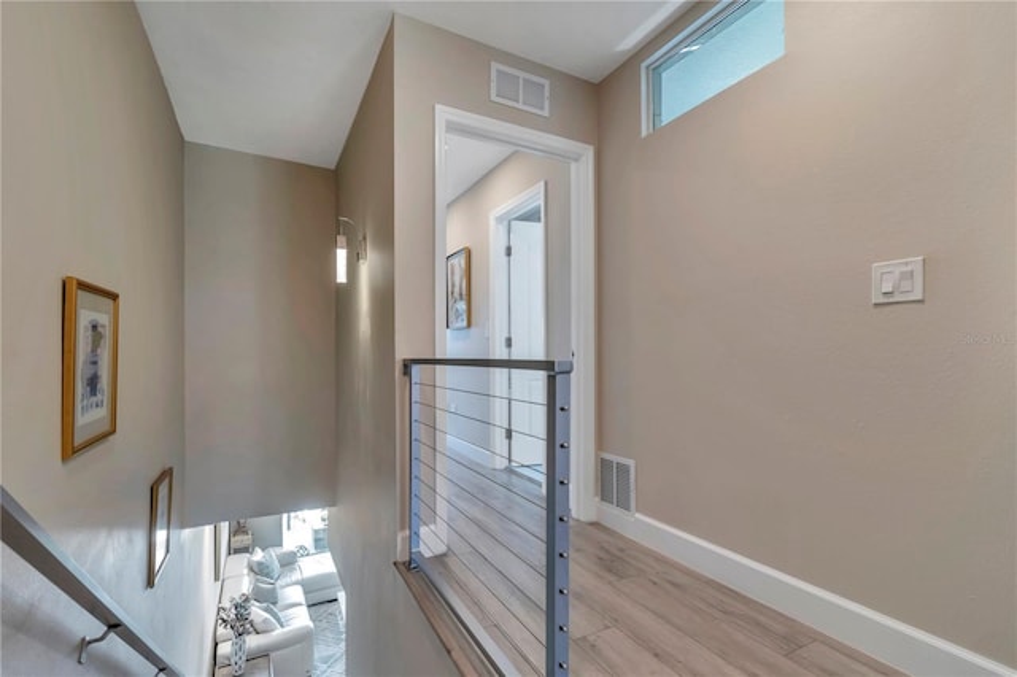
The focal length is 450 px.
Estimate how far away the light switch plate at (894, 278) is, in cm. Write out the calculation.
Opposite edges: (871, 281), (924, 281)
Real span ≈ 16.9 cm
Span in the image = 924 − 871 = 53 px
Distance from the camera = focal length × real span / span in the image = 450 × 16.9 / 53 = 143.5 cm
